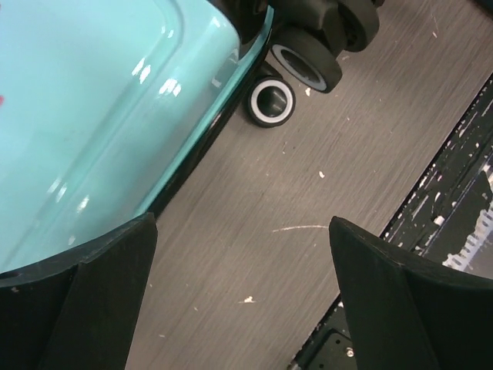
Are my fingertips within 30 cm of the black wheel near (x=271, y=99)?
(1) Yes (2) No
Answer: (1)
